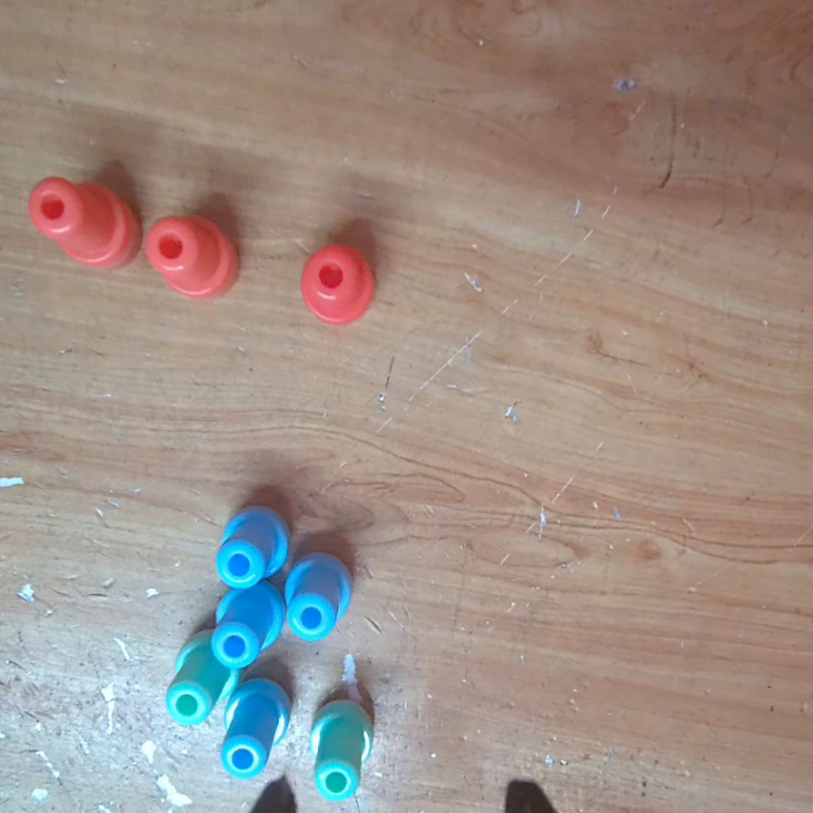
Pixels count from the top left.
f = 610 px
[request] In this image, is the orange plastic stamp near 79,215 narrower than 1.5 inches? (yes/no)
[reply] yes
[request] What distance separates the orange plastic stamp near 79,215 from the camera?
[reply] roughly 7.6 inches
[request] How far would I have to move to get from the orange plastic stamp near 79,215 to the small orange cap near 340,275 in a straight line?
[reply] roughly 3.3 inches
